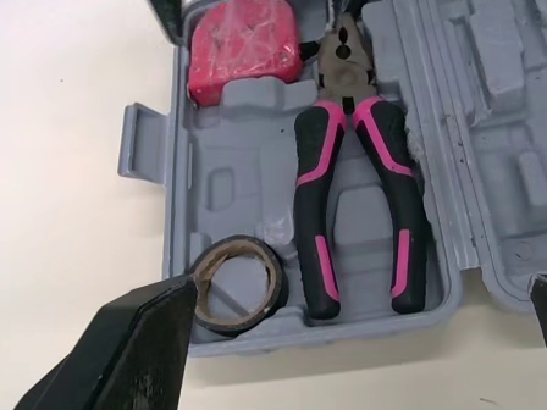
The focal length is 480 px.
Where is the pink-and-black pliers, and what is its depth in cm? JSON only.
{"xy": [391, 151], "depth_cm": 20.3}
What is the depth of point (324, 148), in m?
0.211
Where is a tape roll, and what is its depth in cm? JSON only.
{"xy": [237, 298], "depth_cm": 20.3}
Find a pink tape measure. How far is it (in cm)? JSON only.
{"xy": [242, 48], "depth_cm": 24.3}
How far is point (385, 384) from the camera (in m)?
0.184
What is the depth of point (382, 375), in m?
0.185
